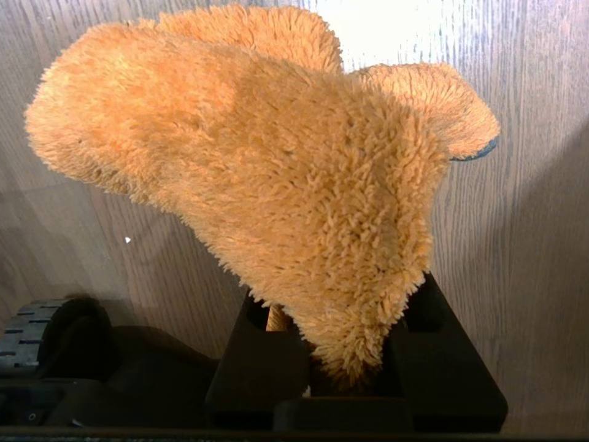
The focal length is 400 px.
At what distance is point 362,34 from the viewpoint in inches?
14.89

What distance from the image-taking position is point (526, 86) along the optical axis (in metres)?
0.397

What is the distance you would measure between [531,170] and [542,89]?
0.285 ft

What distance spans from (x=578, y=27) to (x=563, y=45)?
0.020 m

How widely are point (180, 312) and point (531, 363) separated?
489 mm

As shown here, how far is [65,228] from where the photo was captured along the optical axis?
467 millimetres

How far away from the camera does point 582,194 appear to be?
0.449 m

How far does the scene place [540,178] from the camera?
0.439 meters

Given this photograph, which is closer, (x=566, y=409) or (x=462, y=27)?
(x=462, y=27)

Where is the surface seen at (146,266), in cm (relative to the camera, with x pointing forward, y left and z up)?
(48.5, 18.0, -5.5)

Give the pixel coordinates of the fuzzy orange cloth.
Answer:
[275,165]

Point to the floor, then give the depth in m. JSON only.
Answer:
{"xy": [552, 184], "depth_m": 0.443}

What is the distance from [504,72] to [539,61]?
3.7cm

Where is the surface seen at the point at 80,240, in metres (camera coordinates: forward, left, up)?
(0.473, 0.255, -0.023)

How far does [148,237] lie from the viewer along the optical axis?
468 mm

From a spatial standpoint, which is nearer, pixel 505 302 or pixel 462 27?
pixel 462 27

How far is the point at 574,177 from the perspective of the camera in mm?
441

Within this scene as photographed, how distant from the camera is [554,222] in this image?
1.515ft
